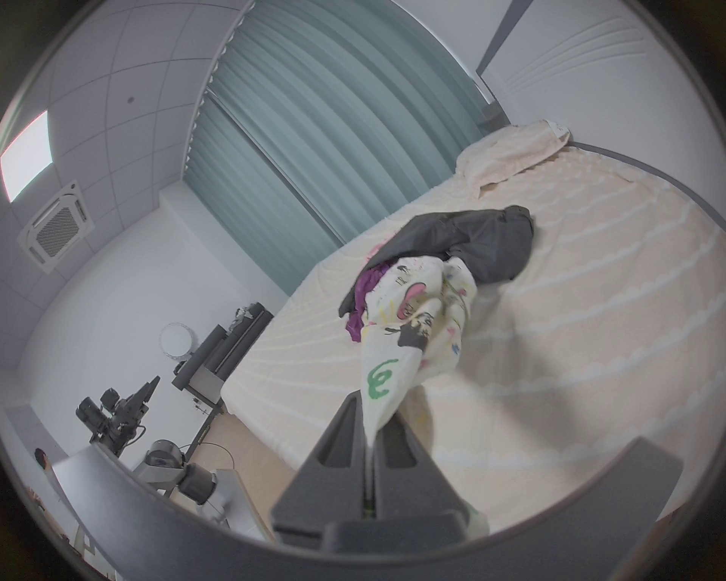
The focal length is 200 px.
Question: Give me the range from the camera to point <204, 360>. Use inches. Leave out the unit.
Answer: 77.8

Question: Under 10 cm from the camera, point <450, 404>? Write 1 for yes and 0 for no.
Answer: 0

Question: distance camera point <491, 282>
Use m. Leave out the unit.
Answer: 0.292

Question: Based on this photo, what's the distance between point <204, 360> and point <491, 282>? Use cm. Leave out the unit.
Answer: 291.5

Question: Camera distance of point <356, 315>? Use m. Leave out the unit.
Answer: 0.474

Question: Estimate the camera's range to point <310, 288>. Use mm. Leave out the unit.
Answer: 1288

